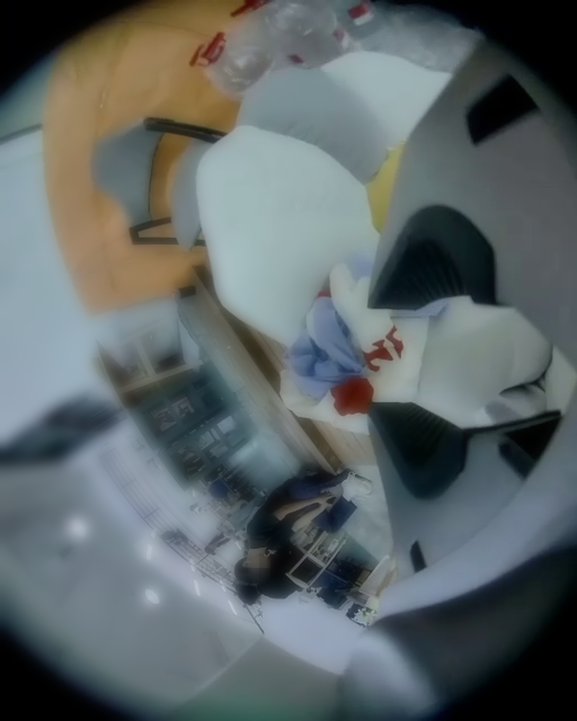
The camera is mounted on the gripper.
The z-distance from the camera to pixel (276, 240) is 0.201 meters.
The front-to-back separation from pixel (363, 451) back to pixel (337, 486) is 0.153 meters.
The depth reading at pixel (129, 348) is 1.228 meters.
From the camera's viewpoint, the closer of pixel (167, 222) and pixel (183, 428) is pixel (167, 222).
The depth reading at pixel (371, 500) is 0.878 meters.
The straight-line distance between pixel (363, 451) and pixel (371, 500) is 0.548 meters.
